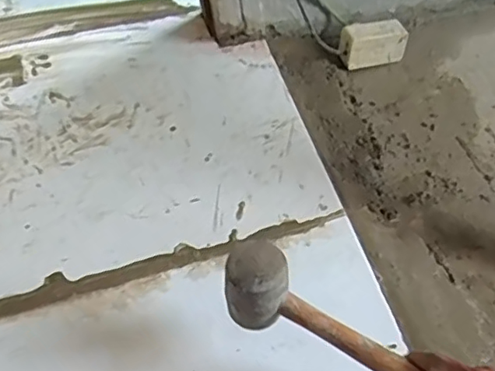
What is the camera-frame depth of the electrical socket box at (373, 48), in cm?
94.1
